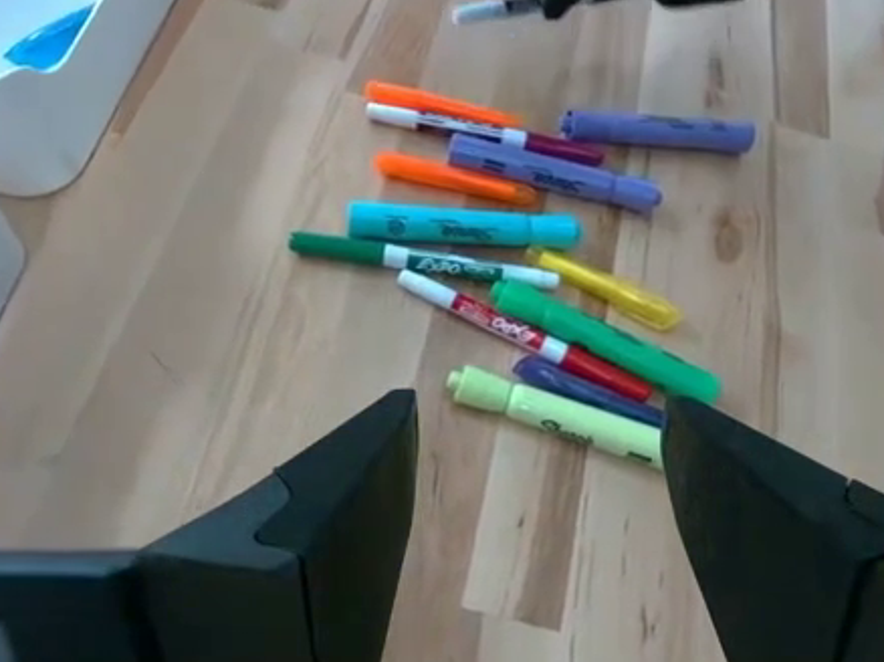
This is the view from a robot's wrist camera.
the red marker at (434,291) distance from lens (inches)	12.8
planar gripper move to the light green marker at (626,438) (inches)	right by 2.0 and down by 4.1
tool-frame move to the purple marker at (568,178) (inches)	right by 1.2, up by 0.1 and forward by 10.6
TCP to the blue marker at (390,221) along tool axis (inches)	9.0
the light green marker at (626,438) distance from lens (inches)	12.0
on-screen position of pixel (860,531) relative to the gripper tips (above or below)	below
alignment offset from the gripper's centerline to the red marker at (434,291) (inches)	left by 1.6 and down by 1.8
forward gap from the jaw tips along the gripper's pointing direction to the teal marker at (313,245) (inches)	8.7
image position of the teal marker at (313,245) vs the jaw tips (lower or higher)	higher
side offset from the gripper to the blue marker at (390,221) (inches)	left by 2.5
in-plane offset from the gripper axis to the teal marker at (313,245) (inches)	left by 4.0 and down by 0.9
